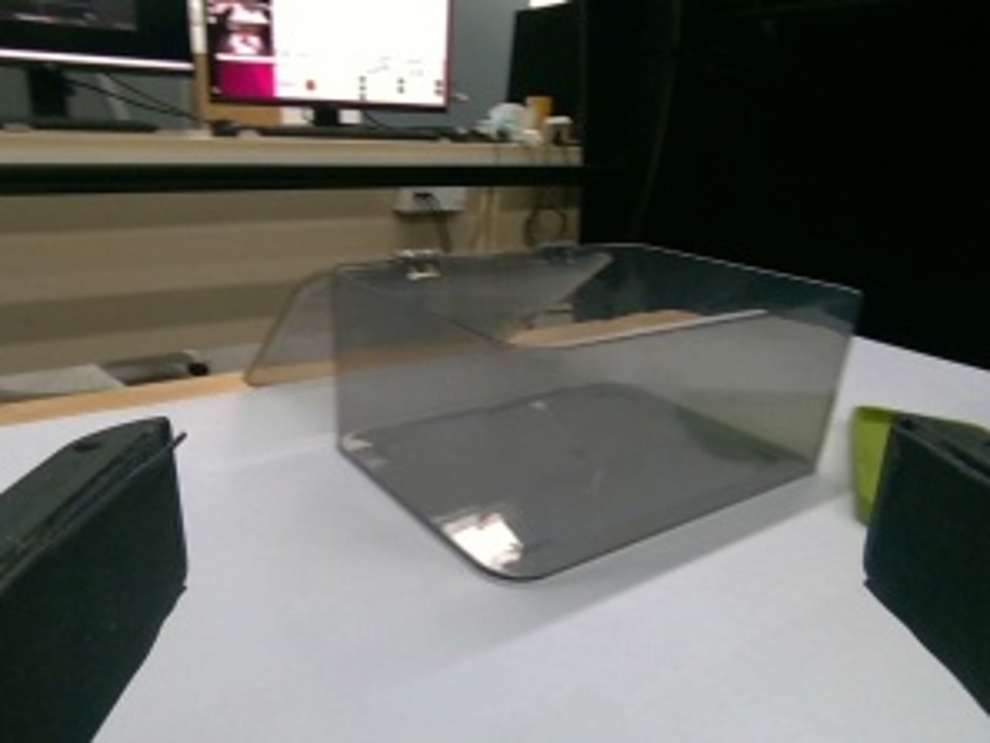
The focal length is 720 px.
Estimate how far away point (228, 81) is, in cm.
168.4
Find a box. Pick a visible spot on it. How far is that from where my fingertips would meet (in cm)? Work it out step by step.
Where the fingertips would meet: pixel (510, 441), depth: about 11.2 cm
Box: pixel (588, 401), depth: about 26.5 cm
Forward = object depth - fingertip depth = 26.5 - 11.2 = 15.3 cm
Right of the fingertips: about 4.3 cm
Down from the fingertips: about -0.6 cm
Distance = sqrt(forward^2 + right^2 + down^2) = sqrt(15.3^2 + 4.3^2 + (-0.6)^2) = 15.9 cm
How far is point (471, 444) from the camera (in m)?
0.274
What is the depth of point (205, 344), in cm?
150.1
